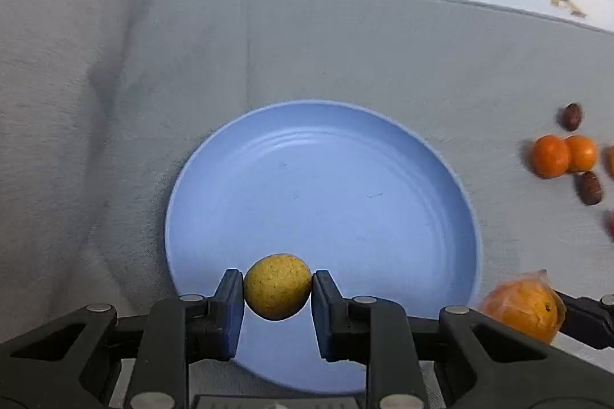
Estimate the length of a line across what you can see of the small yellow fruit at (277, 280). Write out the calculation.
True size ≈ 2.3 cm
Opposite edges: (277, 253), (277, 320)
Size in the image = 320 - 253 = 67 px
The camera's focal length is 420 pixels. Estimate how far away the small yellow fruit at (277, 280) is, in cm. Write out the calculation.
Depth = focal length × true size / size in the image = 420 × 2.3 / 67 = 14.4 cm
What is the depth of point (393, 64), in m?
0.368
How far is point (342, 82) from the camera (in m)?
0.349
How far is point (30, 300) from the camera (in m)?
0.154
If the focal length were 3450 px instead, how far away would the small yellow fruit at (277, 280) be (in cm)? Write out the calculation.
Depth = focal length × true size / size in the image = 3450 × 2.3 / 67 = 118.4 cm
